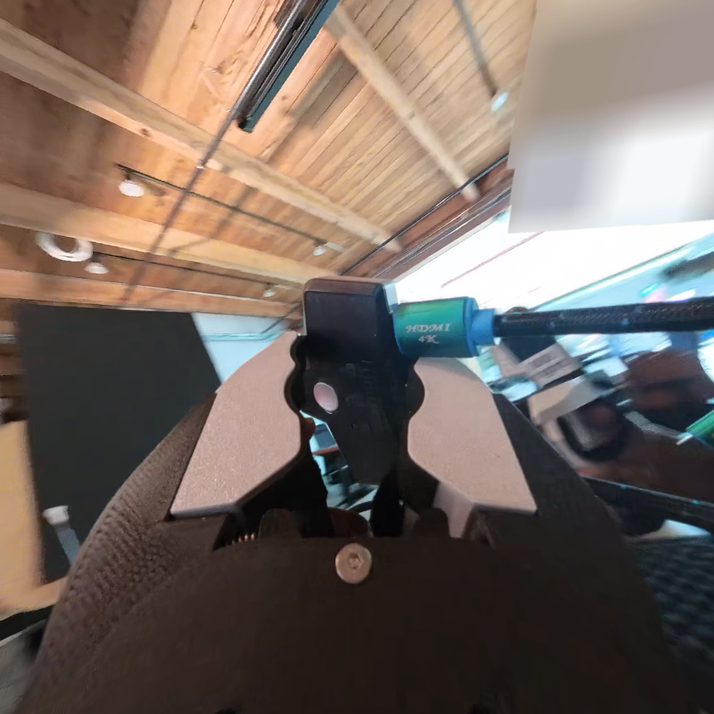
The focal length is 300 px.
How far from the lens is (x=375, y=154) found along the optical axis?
313.9cm

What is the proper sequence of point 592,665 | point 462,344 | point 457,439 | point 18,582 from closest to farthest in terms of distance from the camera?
point 592,665, point 457,439, point 462,344, point 18,582

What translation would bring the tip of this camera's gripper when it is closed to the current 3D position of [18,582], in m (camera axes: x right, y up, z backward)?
(-0.375, -0.260, -0.189)

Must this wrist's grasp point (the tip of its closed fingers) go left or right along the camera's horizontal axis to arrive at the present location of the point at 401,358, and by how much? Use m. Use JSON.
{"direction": "right", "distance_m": 0.018}

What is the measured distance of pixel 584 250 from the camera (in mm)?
4187

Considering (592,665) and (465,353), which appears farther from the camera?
(465,353)

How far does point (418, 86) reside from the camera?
257.9 centimetres

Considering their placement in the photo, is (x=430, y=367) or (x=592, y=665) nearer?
(x=592, y=665)

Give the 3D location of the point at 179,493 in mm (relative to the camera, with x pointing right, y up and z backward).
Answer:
(-38, -29, -64)

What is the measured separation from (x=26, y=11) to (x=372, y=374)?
2899 mm

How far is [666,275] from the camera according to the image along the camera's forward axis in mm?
3794

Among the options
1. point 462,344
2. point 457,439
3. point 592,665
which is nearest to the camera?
point 592,665

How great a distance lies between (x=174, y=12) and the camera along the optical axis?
1730mm

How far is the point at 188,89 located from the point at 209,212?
1212mm

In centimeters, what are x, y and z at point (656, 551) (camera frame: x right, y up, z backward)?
(29.5, -19.1, -29.4)

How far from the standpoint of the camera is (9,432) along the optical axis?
0.397 metres

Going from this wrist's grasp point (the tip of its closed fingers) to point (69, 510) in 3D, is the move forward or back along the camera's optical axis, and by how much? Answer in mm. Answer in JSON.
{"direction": "forward", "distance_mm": 242}

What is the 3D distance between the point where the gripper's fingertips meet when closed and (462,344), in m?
0.058

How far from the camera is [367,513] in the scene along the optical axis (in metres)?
0.746

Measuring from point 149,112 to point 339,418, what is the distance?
2.919 metres

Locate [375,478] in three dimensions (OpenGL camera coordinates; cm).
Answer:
(0.9, -5.7, -14.2)

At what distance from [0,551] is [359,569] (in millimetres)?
527

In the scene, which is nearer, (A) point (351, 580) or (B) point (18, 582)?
(A) point (351, 580)

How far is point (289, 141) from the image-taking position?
271.4 centimetres

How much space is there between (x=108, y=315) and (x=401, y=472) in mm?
713

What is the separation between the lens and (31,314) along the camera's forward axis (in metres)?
0.502

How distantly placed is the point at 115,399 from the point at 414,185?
4135 millimetres
